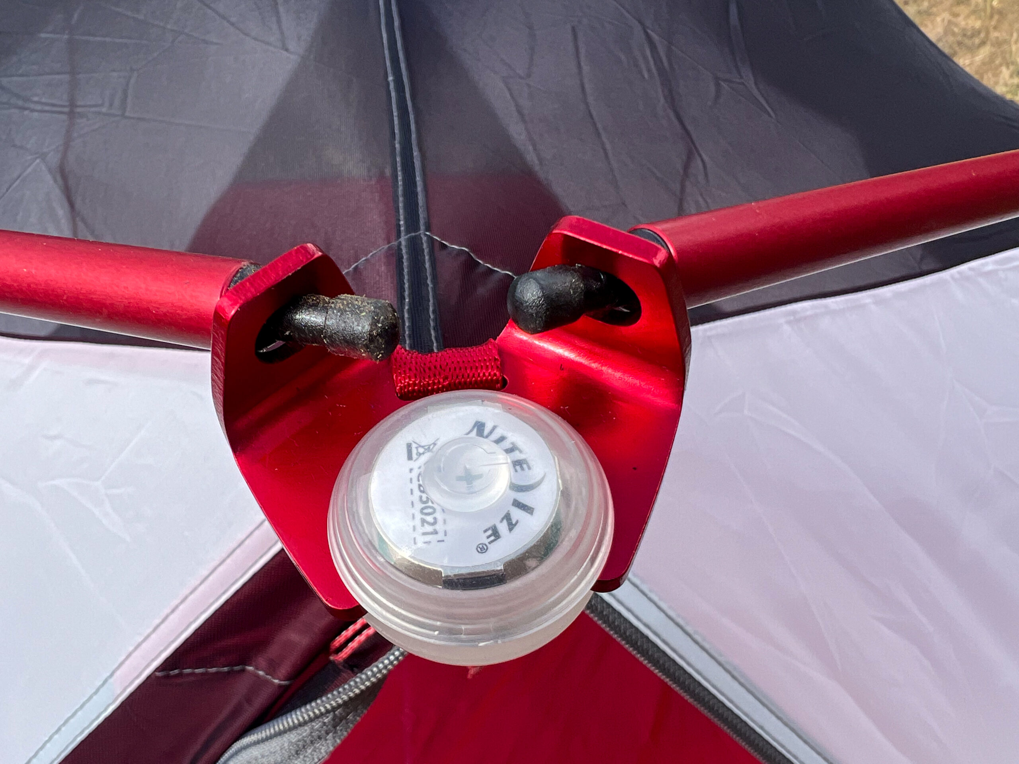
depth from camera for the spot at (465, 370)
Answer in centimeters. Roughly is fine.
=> Approximately 12 cm
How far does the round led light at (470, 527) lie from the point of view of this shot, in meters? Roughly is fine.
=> Approximately 0.10 m
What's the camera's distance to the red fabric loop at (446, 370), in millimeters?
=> Approximately 118 mm
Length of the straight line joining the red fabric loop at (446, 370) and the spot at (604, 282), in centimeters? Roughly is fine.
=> Approximately 2 cm
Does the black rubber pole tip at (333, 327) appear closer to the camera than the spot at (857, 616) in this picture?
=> Yep
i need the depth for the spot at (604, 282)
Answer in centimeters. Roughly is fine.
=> Approximately 11 cm
